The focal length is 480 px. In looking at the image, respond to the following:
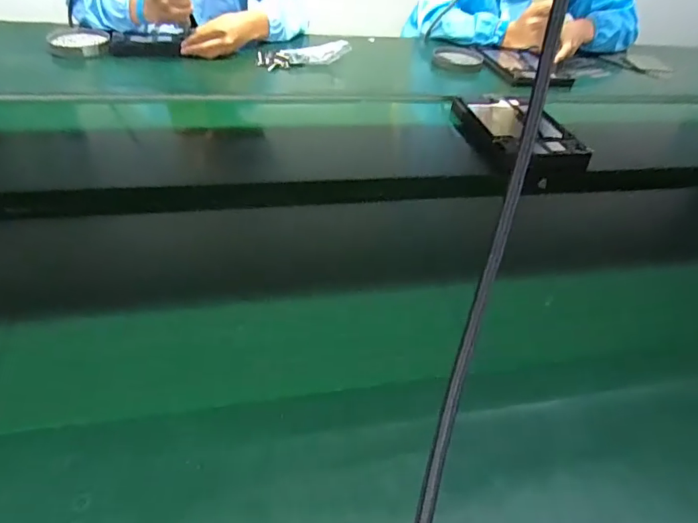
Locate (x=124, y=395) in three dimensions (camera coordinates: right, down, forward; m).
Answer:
(-0.188, 0.113, 0.400)

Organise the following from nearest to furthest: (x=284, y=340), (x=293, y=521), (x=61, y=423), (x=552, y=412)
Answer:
(x=293, y=521), (x=61, y=423), (x=552, y=412), (x=284, y=340)

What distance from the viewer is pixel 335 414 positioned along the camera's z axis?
0.40 metres

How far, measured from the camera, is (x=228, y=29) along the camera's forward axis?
0.95 metres

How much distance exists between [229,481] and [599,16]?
50.53 inches

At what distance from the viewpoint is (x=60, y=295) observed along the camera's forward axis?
0.59 metres

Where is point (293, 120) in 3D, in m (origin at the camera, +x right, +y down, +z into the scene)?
(-0.121, -0.306, 1.034)

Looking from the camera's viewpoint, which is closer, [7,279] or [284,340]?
[284,340]

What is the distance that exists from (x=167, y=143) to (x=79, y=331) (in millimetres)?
709

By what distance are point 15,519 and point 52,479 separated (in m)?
0.03

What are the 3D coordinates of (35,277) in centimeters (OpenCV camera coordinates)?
(-37.7, 1.9, 57.5)

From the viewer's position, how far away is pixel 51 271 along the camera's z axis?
58.9cm

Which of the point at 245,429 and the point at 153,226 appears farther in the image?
the point at 153,226

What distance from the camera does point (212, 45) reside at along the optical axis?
3.131 ft

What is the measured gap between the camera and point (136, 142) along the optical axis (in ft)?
3.45

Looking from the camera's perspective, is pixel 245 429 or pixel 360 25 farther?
pixel 360 25

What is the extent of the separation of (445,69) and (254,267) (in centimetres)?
66.3

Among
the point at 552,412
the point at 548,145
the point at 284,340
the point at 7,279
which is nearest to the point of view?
the point at 552,412

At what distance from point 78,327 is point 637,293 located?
58.2 centimetres

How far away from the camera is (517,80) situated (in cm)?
100.1

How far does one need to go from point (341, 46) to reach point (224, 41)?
0.786 feet

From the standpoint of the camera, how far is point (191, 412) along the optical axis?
39.5 centimetres

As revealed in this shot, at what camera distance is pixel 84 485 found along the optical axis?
0.34 m
